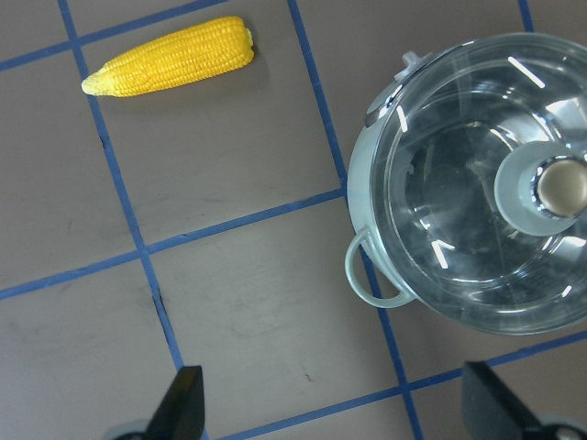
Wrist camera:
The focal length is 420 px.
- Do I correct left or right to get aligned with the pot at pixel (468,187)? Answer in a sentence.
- To reach the pot at pixel (468,187), the hand has to go right.
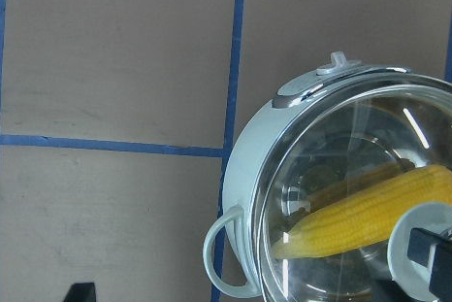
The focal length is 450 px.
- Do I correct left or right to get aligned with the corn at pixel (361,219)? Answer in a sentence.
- To reach the corn at pixel (361,219), the hand has to go right.
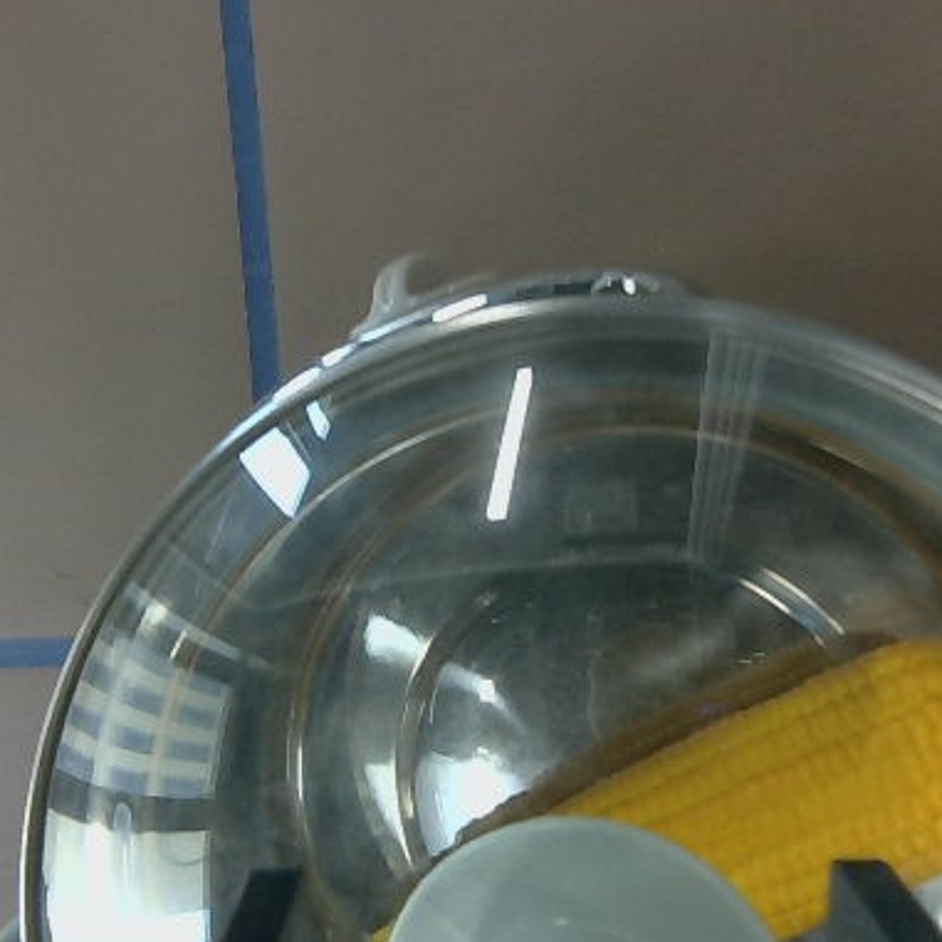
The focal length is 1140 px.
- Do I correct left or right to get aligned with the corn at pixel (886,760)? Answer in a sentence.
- To reach the corn at pixel (886,760), the hand has to go right.
